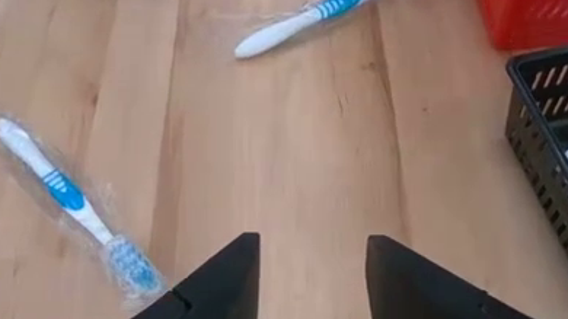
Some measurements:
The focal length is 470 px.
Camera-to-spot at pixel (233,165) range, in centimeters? About 27.1 cm from the camera.
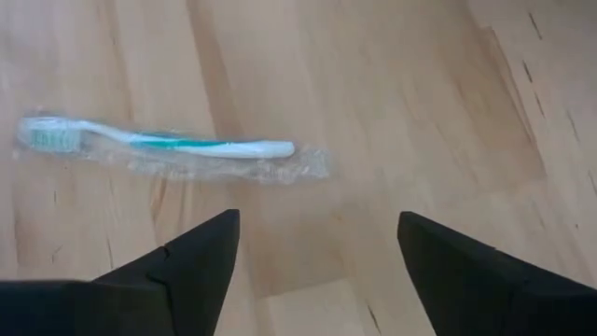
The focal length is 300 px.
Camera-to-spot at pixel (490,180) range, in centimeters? About 13.0 cm from the camera.
